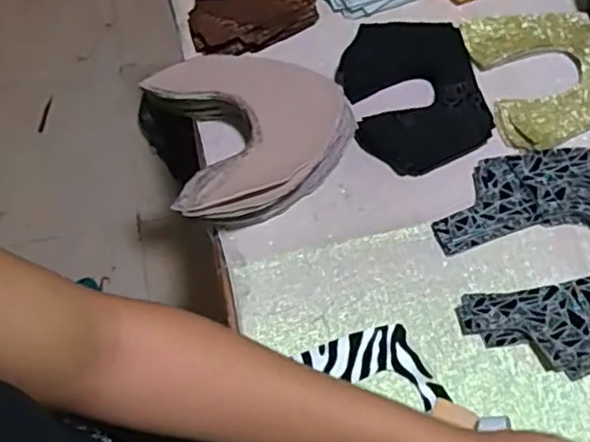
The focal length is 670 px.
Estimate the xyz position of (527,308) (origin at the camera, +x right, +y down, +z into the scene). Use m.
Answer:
(0.199, 0.075, 0.567)

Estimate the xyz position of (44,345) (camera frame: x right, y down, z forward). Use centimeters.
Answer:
(-11.5, 5.7, 31.1)

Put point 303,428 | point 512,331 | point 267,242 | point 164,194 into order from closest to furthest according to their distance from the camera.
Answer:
point 303,428, point 512,331, point 267,242, point 164,194

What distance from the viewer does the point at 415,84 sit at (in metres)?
0.693

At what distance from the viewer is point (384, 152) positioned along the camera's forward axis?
0.645 m

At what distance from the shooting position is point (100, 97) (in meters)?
1.582

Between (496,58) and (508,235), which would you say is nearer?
(508,235)

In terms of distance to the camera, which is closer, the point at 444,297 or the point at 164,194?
the point at 444,297

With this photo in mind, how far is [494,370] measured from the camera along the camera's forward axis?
0.572m

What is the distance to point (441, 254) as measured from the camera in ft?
2.008

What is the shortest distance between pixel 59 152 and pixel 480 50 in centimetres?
112.3

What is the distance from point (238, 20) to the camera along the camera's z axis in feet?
2.309

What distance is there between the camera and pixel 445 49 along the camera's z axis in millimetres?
690

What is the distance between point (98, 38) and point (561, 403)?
4.704 feet

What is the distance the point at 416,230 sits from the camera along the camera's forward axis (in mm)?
620

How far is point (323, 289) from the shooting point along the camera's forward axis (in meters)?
0.602

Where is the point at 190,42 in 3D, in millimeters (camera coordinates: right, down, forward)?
(-110, -188, 707)

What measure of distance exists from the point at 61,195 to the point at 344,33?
979mm

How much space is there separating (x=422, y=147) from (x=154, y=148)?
992 mm

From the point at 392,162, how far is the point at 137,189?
3.198ft

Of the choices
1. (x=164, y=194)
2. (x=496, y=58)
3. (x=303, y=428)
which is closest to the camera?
(x=303, y=428)

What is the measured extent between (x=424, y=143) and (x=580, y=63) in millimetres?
200

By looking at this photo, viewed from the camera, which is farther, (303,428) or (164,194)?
(164,194)
